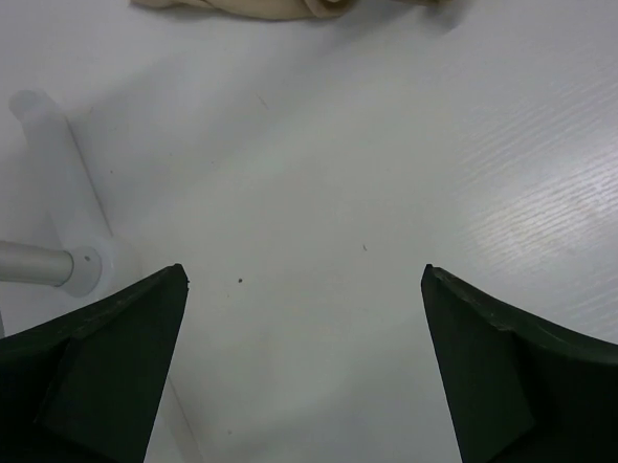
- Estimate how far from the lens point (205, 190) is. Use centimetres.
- 31 centimetres
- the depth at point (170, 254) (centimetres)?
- 31 centimetres
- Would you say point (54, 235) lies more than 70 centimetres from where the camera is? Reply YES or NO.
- NO
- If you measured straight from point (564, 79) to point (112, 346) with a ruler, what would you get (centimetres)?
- 27 centimetres
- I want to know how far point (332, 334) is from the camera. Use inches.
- 10 inches
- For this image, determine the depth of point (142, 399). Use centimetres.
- 12 centimetres
